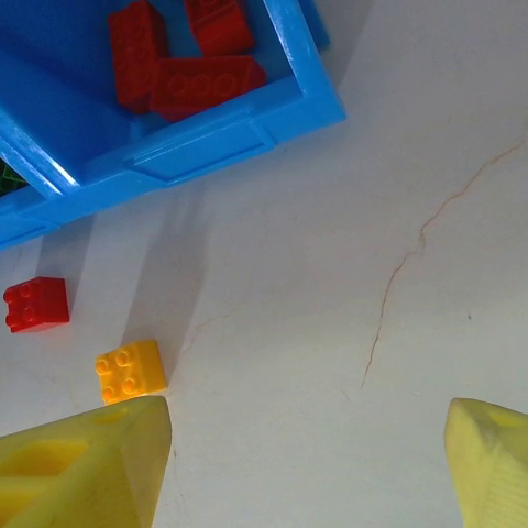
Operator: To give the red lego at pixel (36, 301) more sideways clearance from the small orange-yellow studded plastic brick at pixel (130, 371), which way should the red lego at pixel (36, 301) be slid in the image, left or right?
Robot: Left.
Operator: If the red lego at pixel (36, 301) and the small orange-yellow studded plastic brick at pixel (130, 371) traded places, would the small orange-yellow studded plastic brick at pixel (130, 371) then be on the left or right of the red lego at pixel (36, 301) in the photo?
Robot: Left.
